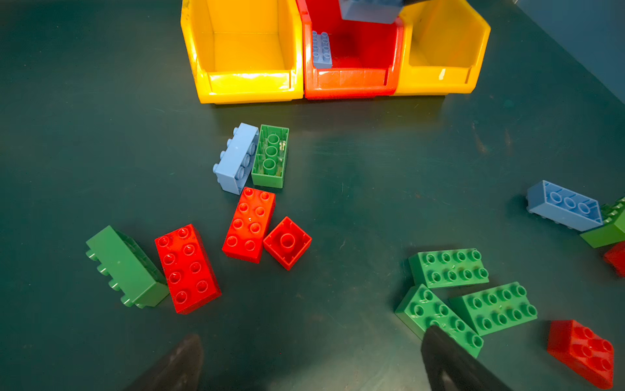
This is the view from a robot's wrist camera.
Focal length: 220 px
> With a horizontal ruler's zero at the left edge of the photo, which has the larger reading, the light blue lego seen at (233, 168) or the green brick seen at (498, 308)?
The green brick.
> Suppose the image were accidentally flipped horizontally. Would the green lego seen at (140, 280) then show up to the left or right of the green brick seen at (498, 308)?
Right.
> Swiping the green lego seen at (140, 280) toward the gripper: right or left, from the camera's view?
Right.
